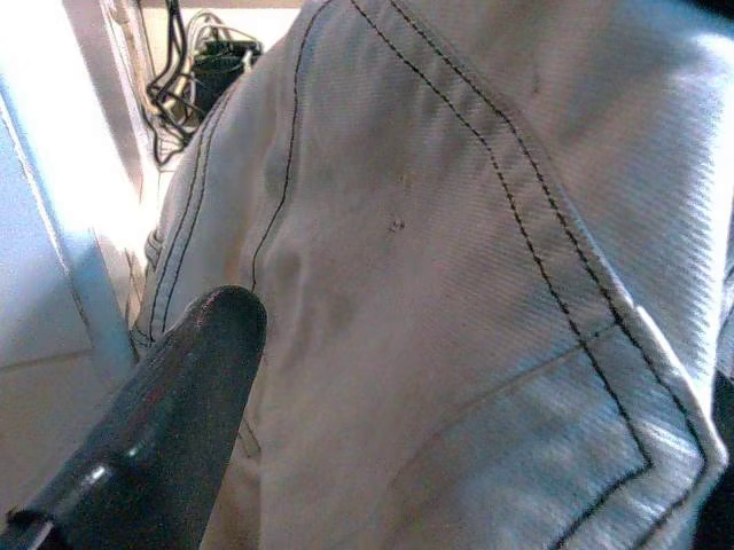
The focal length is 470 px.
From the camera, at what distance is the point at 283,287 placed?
0.137 metres

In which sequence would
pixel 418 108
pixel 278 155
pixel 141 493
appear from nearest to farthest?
pixel 141 493 < pixel 418 108 < pixel 278 155

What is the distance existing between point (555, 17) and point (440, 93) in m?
0.024

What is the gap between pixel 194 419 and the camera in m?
0.068

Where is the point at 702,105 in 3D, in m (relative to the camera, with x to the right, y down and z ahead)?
(0.042, -0.021, 0.059)

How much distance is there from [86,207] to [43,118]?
2.8 cm

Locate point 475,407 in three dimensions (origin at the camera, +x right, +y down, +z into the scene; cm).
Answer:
(1.6, 2.1, 7.4)

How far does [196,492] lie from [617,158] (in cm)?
7.7

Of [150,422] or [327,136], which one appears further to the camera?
[327,136]

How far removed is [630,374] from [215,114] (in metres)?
0.136

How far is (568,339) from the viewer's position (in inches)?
2.55

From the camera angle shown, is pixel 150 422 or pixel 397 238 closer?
pixel 150 422

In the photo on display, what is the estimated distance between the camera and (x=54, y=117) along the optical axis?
141mm

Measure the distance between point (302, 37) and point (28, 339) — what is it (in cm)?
13.5

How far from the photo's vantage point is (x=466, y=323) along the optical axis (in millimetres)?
78

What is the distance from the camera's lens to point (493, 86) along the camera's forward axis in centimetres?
8.0

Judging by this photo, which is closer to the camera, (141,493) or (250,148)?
(141,493)

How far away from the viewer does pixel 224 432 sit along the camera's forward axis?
7.9cm

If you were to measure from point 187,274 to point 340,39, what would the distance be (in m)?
0.096

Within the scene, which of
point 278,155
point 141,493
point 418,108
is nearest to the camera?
point 141,493

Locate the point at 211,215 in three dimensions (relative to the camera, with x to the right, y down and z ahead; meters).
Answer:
(-0.052, -0.019, 0.151)

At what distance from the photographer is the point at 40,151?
13.0 cm

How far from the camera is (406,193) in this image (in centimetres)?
9.9
